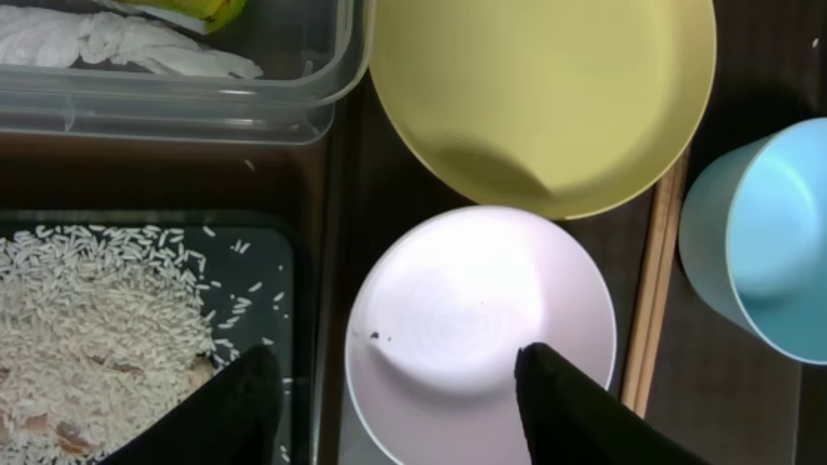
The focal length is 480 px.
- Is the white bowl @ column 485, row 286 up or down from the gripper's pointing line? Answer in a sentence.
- To aim directly at the white bowl @ column 485, row 286, the end effector must shift, in its own frame, down.
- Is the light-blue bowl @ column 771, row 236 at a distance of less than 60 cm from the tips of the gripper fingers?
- Yep.
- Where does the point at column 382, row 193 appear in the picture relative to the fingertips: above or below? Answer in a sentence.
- In the picture, the point at column 382, row 193 is above the fingertips.
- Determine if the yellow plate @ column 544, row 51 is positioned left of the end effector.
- Nope.
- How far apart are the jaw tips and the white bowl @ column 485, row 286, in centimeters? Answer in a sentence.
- Distance from the claw tips to the white bowl @ column 485, row 286 is estimated at 15.7 cm.
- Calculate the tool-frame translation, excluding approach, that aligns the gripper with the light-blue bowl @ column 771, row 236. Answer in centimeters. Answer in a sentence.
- To line the gripper up with the light-blue bowl @ column 771, row 236 in its own frame, it should move 21.9 cm to the right and 6.9 cm down.
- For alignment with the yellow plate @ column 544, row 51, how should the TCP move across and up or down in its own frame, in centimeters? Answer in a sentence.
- In gripper coordinates, pointing the fingers straight at the yellow plate @ column 544, row 51 calls for a shift of 7.9 cm to the right and 3.1 cm up.
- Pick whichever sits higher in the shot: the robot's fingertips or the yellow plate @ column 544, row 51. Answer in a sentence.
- In the shot, the yellow plate @ column 544, row 51 appears higher than the robot's fingertips.
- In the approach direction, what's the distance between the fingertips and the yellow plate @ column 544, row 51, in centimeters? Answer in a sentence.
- Only counting the approach direction, the yellow plate @ column 544, row 51 is forward of the fingertip plane by 19.2 cm.
